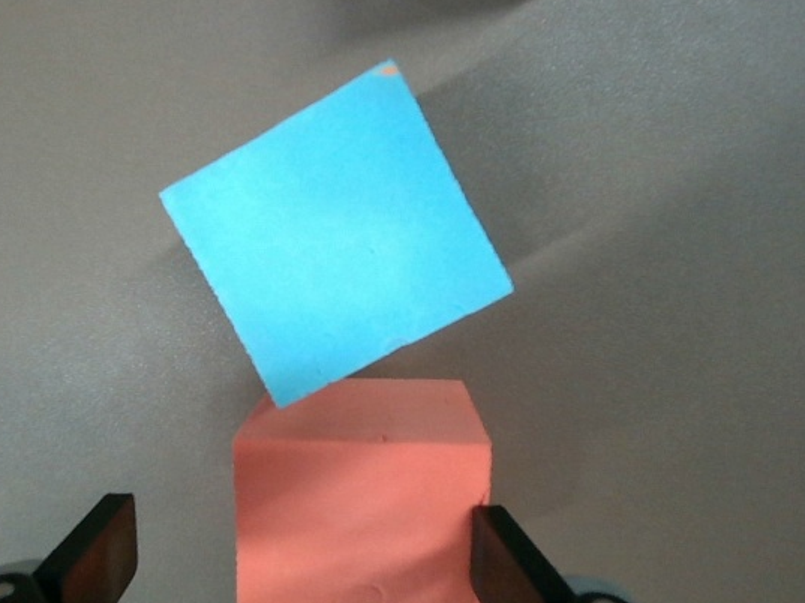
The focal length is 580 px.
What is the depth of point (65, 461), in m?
0.210
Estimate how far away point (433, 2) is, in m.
0.178
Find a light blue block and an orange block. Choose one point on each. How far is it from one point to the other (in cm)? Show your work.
Light blue block: at (336, 240), depth ≈ 13.1 cm
Orange block: at (363, 477), depth ≈ 14.1 cm
Gap across the image ≈ 5.7 cm
Depth gap = 14.1 − 13.1 = 1.0 cm
Total distance = √(gap across the image² + depth gap²) = √(5.7² + 1.0²) = 5.8 cm
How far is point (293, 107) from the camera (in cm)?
18.6
